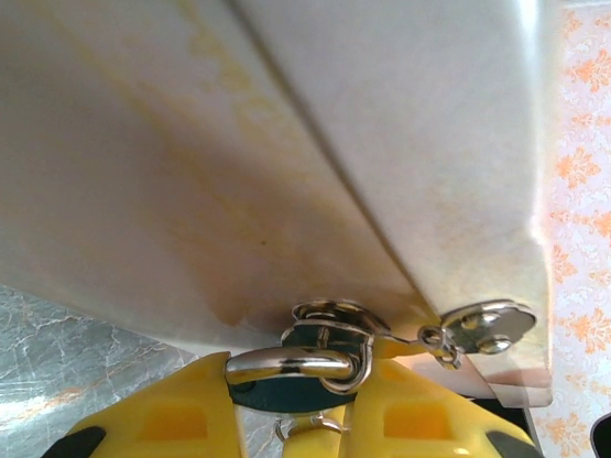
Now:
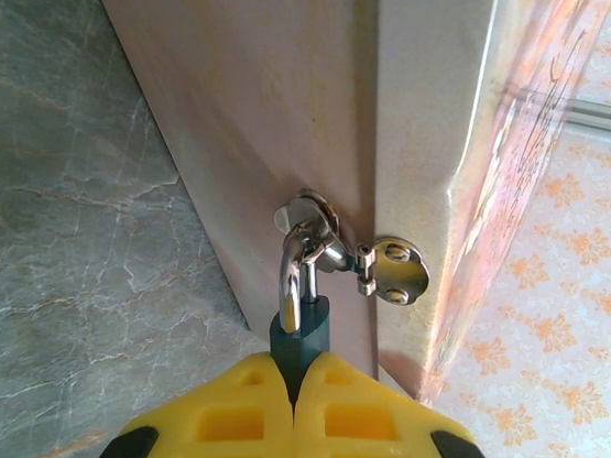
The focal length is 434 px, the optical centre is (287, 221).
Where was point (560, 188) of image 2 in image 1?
[594, 69]
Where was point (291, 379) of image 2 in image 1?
on the gripper
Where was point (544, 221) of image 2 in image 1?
[582, 110]
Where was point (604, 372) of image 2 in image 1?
out of view
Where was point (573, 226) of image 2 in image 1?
out of view
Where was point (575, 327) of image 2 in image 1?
out of view
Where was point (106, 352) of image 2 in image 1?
[53, 316]
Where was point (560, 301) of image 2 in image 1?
out of view
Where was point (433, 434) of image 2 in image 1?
on the gripper
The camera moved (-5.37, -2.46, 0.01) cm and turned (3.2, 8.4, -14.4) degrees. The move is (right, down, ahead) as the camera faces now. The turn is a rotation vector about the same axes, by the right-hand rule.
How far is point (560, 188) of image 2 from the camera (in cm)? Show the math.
In image 1: (594, 69)
Lens distortion: small
With the camera's turn undone = (594, 69) rotated by (-3.2, -8.4, 14.4) degrees = (526, 173)
Shift in x = 526 − 560 = -34 px
Pixels from centre = 526 − 287 = 239 px
Depth = (focal length × move right − pixels from centre × move ahead) / shift = (434 × (-5.37) − 239 × 0.01) / (-34) = (-2330.58 − 2.39) / (-34) = -2332.97 / (-34) = 68.6 cm
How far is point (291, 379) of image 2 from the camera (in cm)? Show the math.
In image 1: it moves with the camera, so can't triangulate
Depth ≈ 8.3 cm
